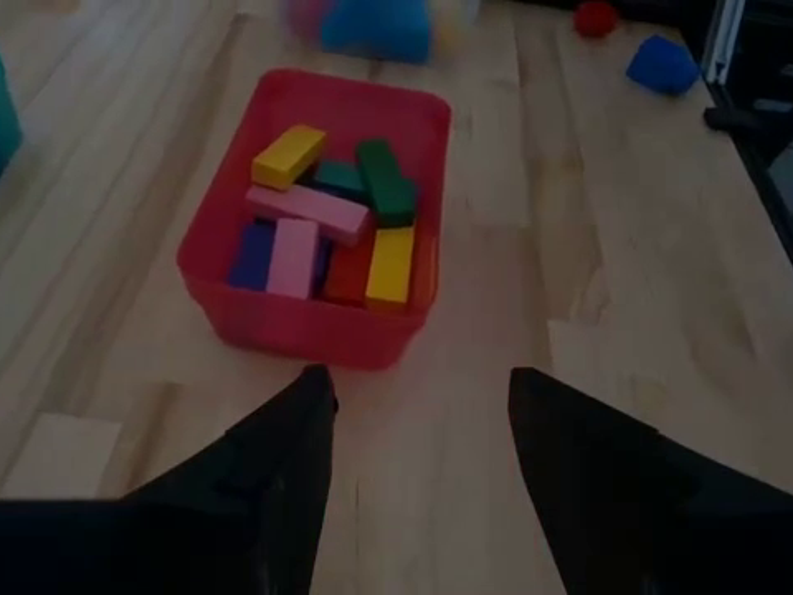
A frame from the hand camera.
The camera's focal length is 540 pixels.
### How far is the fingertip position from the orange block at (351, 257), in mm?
230

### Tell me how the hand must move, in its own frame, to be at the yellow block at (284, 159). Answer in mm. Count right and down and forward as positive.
-70, -25, 252

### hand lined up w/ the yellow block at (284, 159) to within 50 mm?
Nope.

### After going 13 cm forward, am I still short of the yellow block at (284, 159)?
Yep.

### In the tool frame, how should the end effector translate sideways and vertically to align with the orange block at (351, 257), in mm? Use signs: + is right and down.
-28, 32

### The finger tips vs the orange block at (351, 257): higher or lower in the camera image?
Lower.

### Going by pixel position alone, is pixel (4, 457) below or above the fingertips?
Below.

